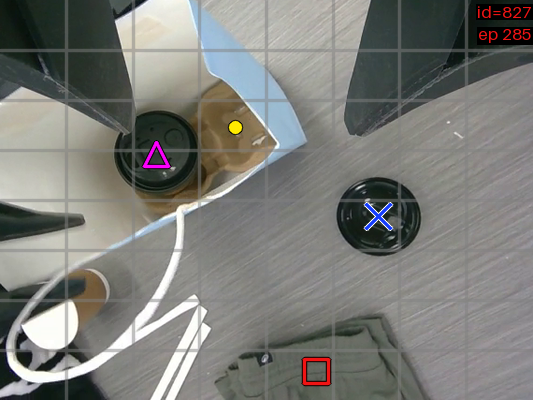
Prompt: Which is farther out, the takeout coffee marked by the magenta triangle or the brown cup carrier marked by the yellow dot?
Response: brown cup carrier

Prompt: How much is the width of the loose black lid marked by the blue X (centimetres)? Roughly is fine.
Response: 9

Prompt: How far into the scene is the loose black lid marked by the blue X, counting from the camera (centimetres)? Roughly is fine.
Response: 43

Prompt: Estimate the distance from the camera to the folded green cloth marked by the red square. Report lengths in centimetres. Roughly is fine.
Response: 44

